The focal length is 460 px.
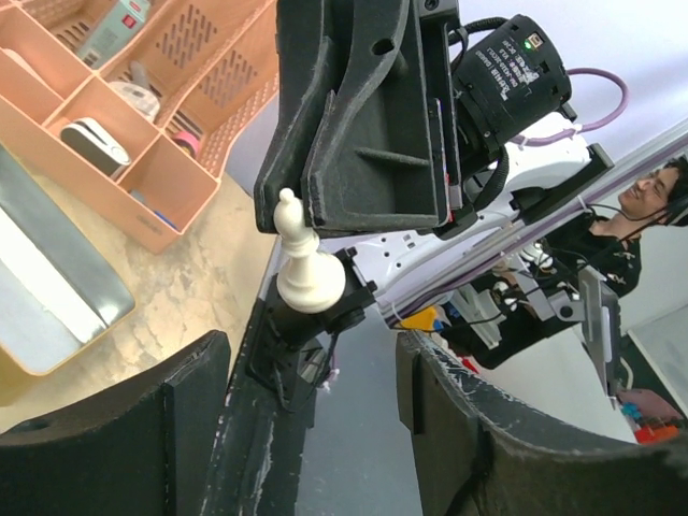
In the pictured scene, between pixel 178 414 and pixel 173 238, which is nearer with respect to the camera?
pixel 178 414

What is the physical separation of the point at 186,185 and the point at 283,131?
16.52 inches

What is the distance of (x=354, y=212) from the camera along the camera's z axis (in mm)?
131

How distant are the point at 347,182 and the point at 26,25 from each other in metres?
0.46

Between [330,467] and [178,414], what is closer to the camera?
[178,414]

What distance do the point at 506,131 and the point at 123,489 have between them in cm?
25.0

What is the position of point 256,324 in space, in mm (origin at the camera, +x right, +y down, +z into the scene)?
(-111, 84, 585)

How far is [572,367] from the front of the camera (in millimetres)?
2667

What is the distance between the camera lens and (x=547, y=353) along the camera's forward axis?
9.195 ft

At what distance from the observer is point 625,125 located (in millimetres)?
729

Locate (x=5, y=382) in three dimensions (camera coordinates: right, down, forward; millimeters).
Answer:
(-219, 80, 295)

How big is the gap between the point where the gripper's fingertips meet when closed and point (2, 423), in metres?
0.28

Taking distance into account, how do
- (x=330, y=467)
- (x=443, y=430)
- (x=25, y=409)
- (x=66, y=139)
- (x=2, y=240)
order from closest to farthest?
(x=443, y=430) → (x=25, y=409) → (x=2, y=240) → (x=66, y=139) → (x=330, y=467)

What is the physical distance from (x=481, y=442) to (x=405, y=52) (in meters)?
0.15

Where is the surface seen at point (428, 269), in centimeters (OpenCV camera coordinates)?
(16.2, 2.2, 88.9)

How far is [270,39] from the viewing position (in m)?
0.67

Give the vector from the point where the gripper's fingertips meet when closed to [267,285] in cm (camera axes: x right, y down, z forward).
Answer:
(-10.2, 1.3, 51.7)

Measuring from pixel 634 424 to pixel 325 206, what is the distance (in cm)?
307.1

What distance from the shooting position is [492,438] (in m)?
0.07

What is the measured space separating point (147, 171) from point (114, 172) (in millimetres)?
44

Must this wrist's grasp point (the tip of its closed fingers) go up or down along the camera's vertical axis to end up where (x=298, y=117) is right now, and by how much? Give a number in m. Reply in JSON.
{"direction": "up", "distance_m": 0.069}

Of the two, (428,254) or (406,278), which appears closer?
(428,254)

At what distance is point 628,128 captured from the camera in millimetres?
731

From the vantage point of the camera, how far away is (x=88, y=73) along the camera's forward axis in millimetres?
449

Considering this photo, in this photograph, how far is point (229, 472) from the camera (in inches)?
16.83

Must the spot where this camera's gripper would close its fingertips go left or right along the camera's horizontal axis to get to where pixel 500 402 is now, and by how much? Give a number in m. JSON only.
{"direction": "right", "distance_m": 0.038}

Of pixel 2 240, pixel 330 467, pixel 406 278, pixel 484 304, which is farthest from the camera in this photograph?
pixel 484 304
